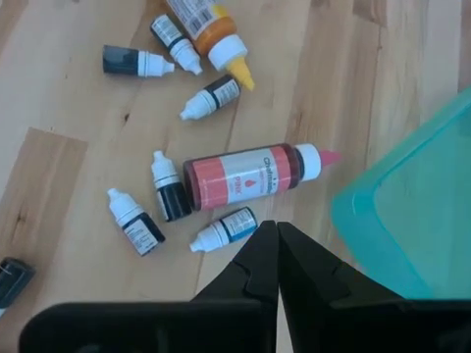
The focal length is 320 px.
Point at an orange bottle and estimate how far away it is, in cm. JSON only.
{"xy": [206, 20], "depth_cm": 22.5}
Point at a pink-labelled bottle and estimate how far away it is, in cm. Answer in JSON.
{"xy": [235, 176], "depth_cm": 20.9}
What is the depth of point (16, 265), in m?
0.18
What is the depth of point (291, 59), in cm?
27.7
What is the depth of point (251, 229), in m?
0.23
